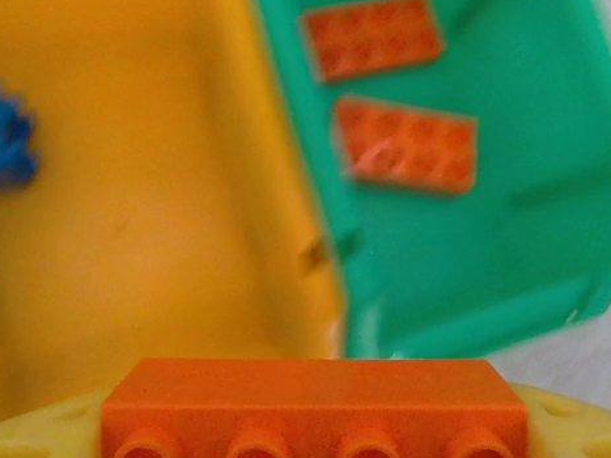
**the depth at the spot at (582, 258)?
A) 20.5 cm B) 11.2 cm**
A

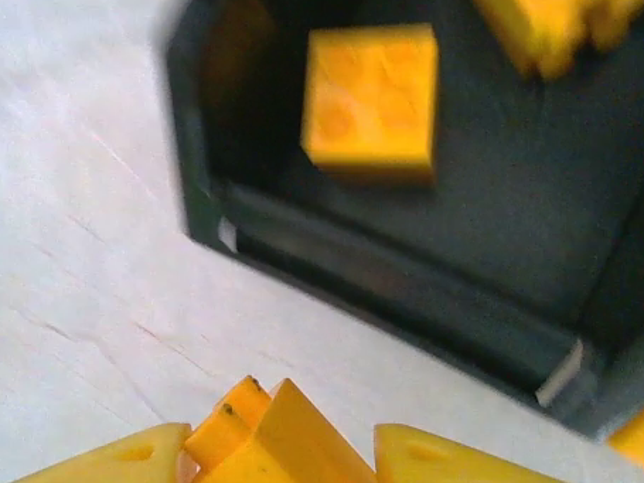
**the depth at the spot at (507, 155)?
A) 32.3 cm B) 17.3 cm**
B

